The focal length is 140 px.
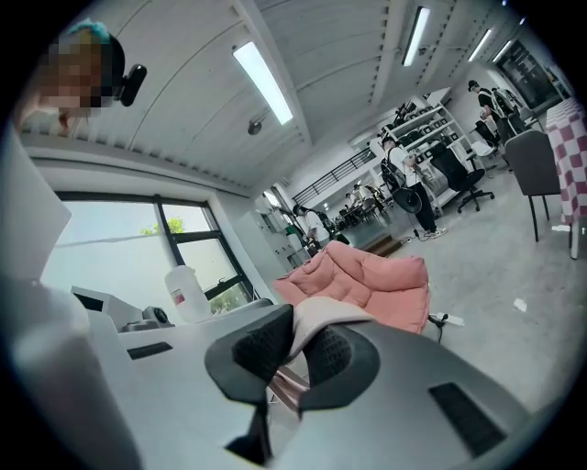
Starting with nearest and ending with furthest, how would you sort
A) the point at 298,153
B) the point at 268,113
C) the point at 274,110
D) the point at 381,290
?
the point at 381,290, the point at 274,110, the point at 268,113, the point at 298,153

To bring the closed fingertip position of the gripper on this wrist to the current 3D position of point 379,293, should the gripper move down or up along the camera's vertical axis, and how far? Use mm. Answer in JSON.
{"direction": "down", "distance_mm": 304}

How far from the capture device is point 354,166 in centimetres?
460.1

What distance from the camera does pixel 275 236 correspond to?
242.4 cm

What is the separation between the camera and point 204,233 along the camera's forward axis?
1.92 meters

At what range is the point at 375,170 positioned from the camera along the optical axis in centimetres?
446.8

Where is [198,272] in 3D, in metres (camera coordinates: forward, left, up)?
(1.565, 1.285, -0.450)

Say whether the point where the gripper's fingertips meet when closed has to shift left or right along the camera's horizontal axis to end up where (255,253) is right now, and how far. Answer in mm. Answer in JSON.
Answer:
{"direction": "left", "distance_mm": 651}

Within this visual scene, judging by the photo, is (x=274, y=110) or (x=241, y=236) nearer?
(x=274, y=110)

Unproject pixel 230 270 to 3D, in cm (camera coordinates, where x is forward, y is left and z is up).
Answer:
(208.6, 107.2, -52.7)

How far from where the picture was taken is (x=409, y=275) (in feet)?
1.97

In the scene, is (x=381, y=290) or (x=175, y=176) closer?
(x=381, y=290)

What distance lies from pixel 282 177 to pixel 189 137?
2150mm

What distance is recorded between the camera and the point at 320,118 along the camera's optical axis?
2315 mm

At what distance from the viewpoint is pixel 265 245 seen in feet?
6.77

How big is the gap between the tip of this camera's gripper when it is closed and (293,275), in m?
0.90

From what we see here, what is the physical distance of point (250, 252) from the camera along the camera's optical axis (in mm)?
2148

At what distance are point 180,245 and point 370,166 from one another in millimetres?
5767

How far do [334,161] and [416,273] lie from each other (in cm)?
525.2

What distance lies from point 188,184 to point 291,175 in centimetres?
418.0

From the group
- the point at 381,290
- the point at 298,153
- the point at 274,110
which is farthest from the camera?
the point at 298,153

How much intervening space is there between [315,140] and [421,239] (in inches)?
115.21

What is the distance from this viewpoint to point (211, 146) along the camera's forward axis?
1665 mm

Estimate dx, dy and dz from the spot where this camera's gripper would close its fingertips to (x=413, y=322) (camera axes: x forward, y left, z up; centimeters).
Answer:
(34.8, -52.4, -32.6)

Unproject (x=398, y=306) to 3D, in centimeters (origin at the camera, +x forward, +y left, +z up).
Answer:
(59.7, -53.5, -36.2)

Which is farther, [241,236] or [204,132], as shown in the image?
[241,236]

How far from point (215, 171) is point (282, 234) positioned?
68.48 inches
